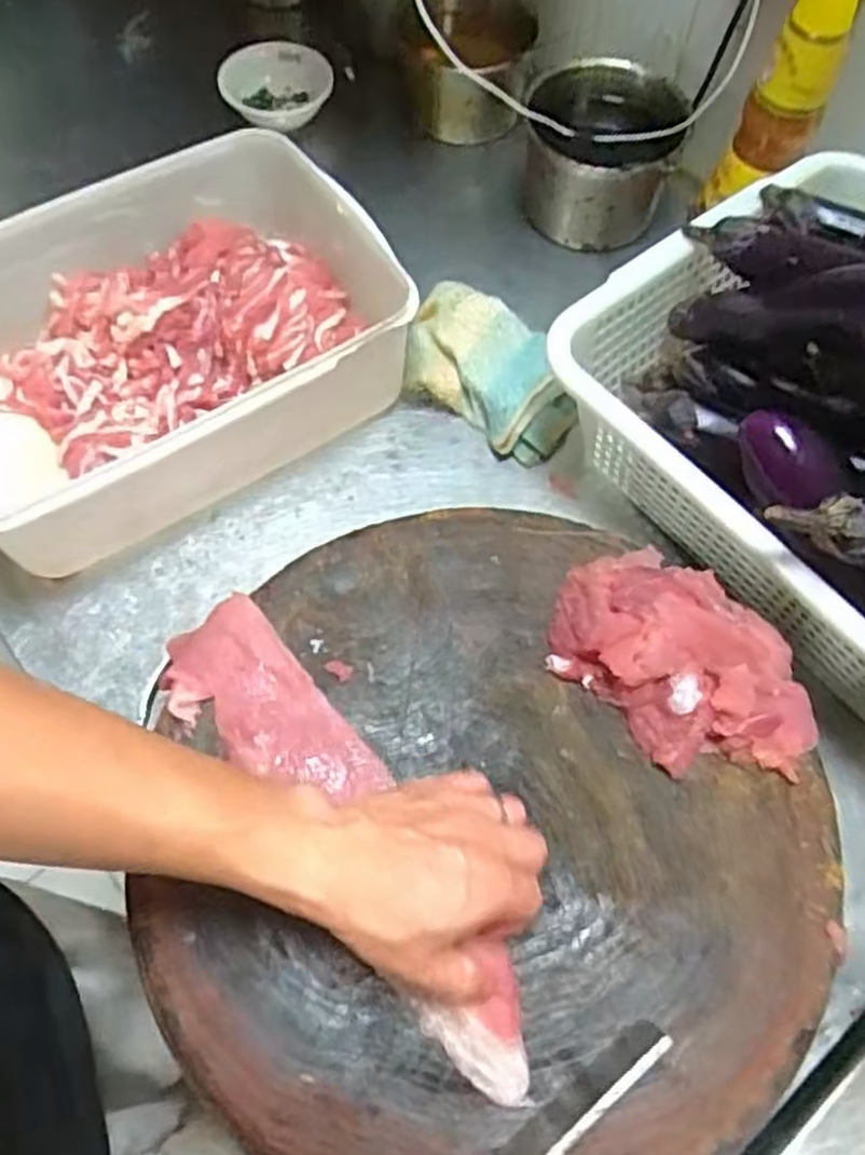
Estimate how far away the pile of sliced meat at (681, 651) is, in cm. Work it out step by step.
Edges: (569, 571), (798, 775)
Actual size ~ 19.3 cm
Size in the image = sqrt((798 - 569)**2 + (775 - 571)**2) = 307 px
Focal length ~ 830 px
Depth = focal length * actual size / size in the image = 830 * 19.3 / 307 = 52.2 cm
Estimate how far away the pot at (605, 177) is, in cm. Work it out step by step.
Edges: (606, 57), (606, 252)
Actual size ~ 18.5 cm
Size in the image = 252 - 57 = 195 px
Depth = focal length * actual size / size in the image = 830 * 18.5 / 195 = 78.7 cm
